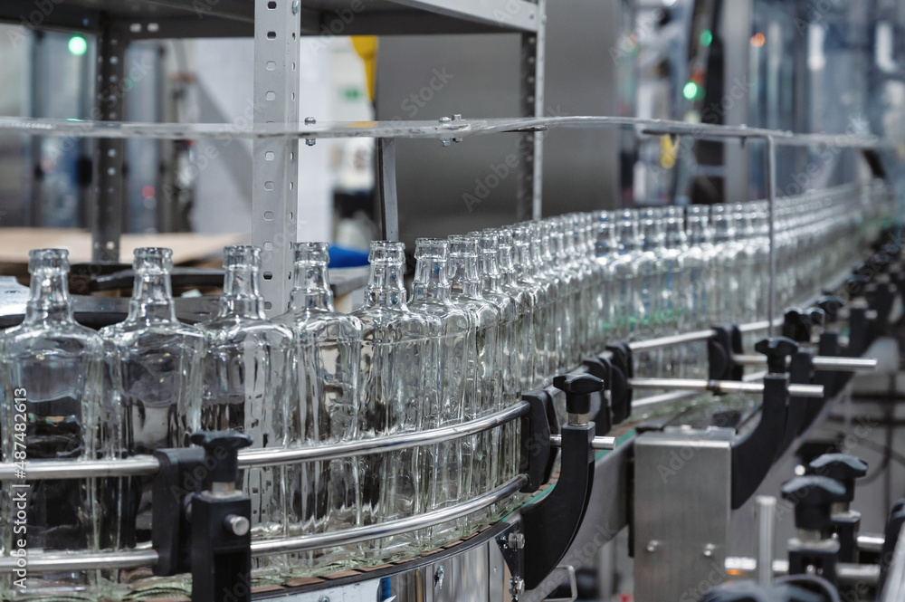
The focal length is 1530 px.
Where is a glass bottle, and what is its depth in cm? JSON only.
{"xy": [249, 387], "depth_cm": 106.6}
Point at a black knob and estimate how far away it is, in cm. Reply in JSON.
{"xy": [221, 453], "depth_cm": 98.2}
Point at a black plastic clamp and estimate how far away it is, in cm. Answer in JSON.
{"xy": [568, 490], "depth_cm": 122.3}
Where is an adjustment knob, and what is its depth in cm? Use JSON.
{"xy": [813, 500], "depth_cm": 99.6}
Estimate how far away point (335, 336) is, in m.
1.090
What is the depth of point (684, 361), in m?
1.723
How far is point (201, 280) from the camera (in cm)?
178.2
